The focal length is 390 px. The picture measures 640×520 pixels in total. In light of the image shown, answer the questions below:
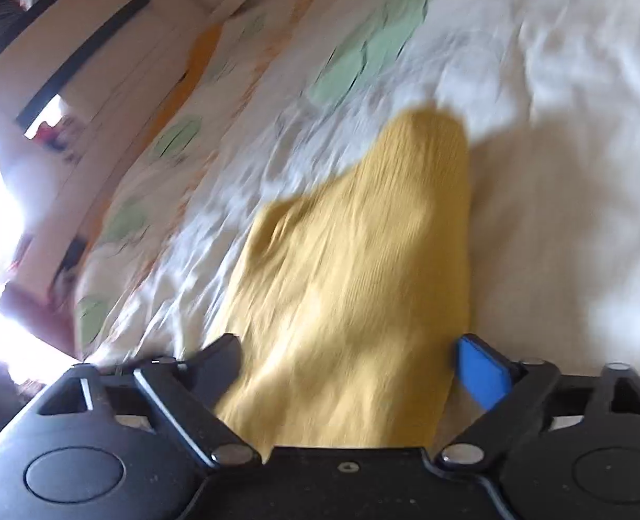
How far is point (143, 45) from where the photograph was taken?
3.735 feet

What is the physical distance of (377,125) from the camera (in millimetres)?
344

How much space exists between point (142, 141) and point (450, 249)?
119.3cm

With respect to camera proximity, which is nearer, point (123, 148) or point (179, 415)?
point (179, 415)

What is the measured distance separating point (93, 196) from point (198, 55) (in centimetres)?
60.9

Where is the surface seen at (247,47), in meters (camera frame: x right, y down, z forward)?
(-0.228, -0.628, 1.036)

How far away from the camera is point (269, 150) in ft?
1.789

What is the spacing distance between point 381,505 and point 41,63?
141.8cm

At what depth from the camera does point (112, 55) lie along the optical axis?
42.15 inches

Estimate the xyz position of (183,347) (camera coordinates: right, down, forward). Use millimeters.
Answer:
(-150, 95, 405)

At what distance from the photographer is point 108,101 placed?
3.476ft

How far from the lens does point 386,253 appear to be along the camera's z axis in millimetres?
169

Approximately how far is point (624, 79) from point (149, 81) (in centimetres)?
134.4

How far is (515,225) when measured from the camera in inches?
6.82

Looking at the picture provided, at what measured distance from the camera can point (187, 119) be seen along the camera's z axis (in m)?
0.935

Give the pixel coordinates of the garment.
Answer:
(360, 273)

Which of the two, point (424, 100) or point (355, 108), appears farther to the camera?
point (355, 108)

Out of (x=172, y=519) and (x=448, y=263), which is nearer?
(x=172, y=519)
